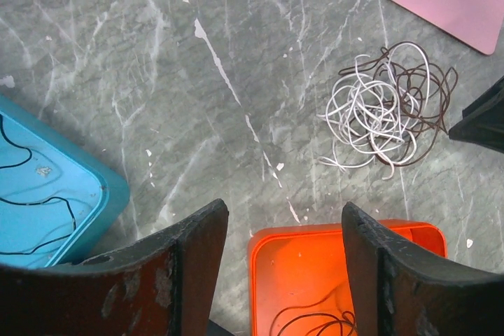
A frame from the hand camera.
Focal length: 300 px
Operator: Left or right: which way does the pink clipboard at (468, 17) travel to reach the orange tray at (297, 259) in this shot?
Robot: Left.
Operator: Judging by the image, which way, down or up, should the pink clipboard at (468, 17) go to reach the orange tray at (297, 259)?
Robot: Down.
